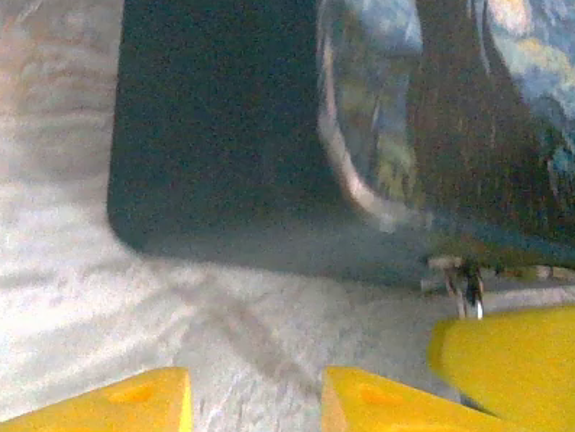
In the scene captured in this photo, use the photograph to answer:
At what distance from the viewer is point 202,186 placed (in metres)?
0.10

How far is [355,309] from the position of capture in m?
0.19

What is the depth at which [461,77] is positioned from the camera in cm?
10.2

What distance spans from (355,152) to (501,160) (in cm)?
4.0

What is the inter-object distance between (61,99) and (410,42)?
8.3 cm

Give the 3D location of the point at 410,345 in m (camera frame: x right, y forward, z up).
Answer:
(0.043, 0.209, -0.046)

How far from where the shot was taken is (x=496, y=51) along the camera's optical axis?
0.11 meters

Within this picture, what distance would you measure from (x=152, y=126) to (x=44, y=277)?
41 mm

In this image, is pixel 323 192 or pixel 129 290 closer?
pixel 323 192

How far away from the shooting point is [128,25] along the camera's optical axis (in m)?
0.14

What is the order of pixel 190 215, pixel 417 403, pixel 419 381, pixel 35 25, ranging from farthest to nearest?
pixel 419 381, pixel 35 25, pixel 190 215, pixel 417 403

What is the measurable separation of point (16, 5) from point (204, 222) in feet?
0.24

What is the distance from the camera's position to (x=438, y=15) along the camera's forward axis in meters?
0.10

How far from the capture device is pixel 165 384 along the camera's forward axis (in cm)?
8.3

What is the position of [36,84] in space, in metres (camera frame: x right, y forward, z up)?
(-0.058, 0.126, 0.030)

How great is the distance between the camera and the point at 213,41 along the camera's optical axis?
10.4 centimetres

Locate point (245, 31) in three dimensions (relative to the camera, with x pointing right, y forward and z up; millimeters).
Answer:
(-7, 96, 32)

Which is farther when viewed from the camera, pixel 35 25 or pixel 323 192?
pixel 35 25

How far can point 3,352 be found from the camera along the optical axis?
113 mm

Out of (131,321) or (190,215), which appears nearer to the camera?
(190,215)

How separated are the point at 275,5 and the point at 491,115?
4.5 cm

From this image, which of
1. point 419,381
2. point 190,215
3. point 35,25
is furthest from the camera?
point 419,381

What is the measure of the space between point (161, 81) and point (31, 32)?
3.7 centimetres
